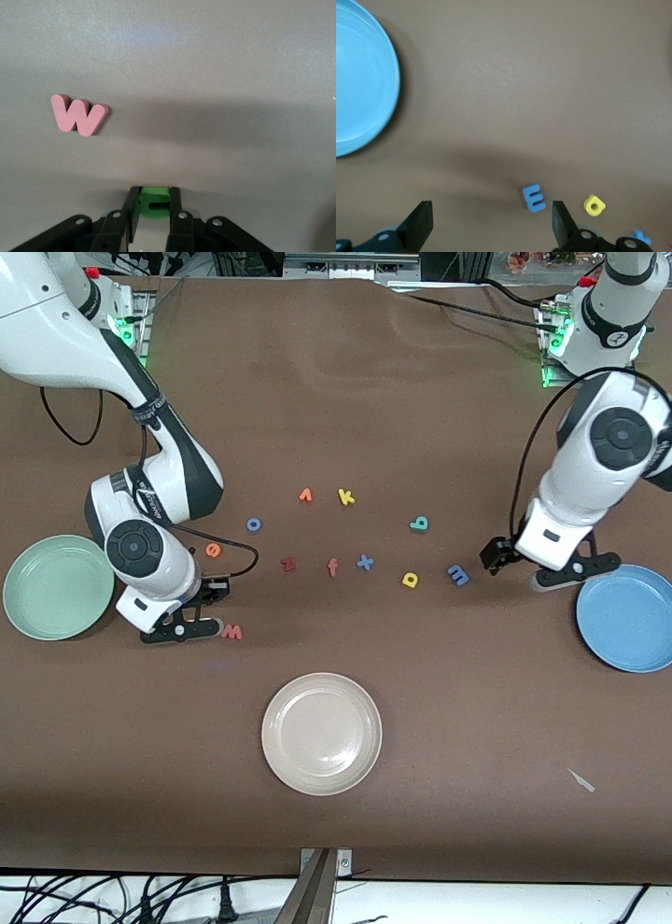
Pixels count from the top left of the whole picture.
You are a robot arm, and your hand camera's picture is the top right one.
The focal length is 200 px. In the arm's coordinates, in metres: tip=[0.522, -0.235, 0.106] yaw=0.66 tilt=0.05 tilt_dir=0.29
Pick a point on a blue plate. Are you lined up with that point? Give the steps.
Blue plate: pixel (362, 79)
Spot straight below the gripper: (494, 165)
Gap right in the image ~ -0.163 m
Gap up in the image ~ 0.118 m
Image right, in the arm's axes = (cos(yaw), sin(yaw)) = (cos(0.66), sin(0.66)) = (0.790, 0.613)
Image up, in the arm's axes = (-sin(yaw), cos(yaw)) = (-0.613, 0.790)
Move = gap right * image right + gap up * image up = -0.163 * (0.790, 0.613) + 0.118 * (-0.613, 0.790) = (-0.201, -0.007) m
Goal = tip + move = (0.522, -0.235) + (-0.201, -0.007) = (0.321, -0.242) m
Distance to move = sqrt((-0.201)**2 + (-0.007)**2) = 0.201 m
Lined up (within 0.02 m)? 0.201 >= 0.02, so no
